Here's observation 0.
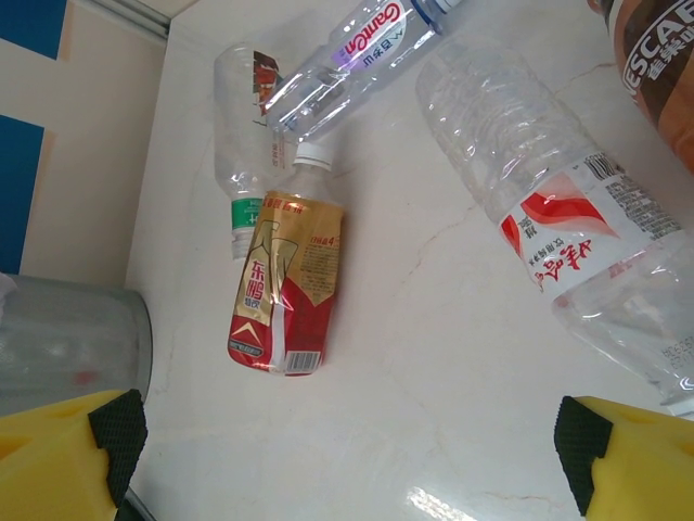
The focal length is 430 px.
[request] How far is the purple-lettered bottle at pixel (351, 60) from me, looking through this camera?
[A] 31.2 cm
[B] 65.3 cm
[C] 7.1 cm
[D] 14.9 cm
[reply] A
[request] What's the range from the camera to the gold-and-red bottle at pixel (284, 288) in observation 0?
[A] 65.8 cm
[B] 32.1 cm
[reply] B
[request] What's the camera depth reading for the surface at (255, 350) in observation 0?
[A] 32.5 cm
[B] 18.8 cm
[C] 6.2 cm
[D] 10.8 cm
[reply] A
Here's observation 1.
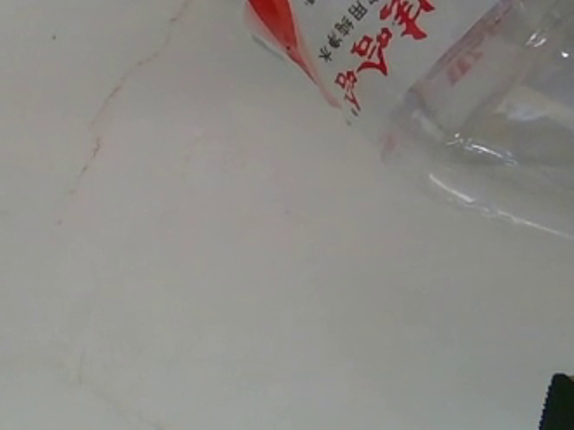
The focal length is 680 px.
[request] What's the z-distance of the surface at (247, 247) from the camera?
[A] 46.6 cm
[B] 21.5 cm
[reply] B
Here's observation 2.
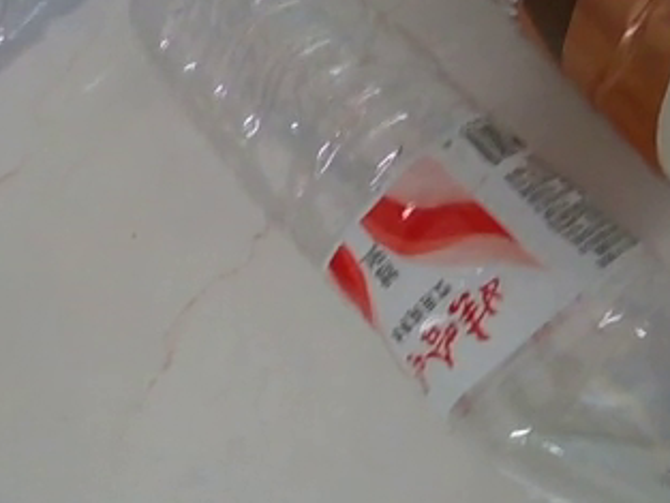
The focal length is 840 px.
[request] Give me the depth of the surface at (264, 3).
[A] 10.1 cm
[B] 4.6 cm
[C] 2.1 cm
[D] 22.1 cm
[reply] D
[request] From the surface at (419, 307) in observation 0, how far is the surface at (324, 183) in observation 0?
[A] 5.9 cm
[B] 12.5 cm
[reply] B
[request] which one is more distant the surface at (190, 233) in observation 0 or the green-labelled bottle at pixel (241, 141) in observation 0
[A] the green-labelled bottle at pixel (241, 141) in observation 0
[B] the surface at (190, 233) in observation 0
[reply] B
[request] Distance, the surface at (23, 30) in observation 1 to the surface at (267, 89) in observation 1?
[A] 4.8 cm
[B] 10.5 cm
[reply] B
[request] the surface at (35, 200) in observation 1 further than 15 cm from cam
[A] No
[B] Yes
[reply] B
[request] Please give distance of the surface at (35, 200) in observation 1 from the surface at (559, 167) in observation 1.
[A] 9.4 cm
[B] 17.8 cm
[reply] B
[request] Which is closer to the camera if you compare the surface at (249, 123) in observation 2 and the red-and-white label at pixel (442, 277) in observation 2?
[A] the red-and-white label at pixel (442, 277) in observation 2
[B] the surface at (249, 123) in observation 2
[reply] A
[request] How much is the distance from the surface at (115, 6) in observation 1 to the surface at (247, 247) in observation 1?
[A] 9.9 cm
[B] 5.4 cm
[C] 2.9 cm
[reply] A
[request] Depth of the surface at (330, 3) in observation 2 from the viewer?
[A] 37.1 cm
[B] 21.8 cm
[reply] B
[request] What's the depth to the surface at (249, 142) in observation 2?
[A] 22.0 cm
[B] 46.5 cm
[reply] A
